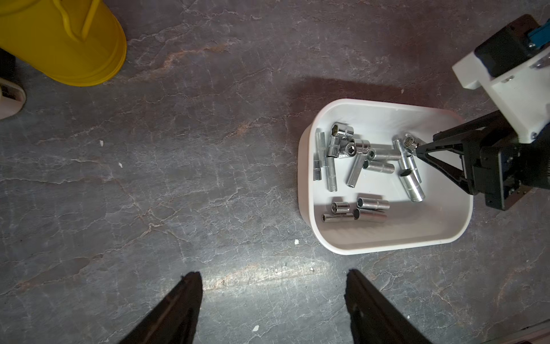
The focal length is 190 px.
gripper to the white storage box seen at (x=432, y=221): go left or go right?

Right.

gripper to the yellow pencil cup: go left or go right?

Left.

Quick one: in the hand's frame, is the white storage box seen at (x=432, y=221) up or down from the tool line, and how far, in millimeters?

Down 112 millimeters.

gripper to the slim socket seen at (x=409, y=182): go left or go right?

Right.

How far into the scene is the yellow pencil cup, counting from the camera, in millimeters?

~152 millimeters.

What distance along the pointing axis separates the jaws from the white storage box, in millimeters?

~170 millimeters.

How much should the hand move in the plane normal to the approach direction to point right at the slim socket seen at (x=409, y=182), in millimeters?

Right 215 millimeters, then down 64 millimeters.

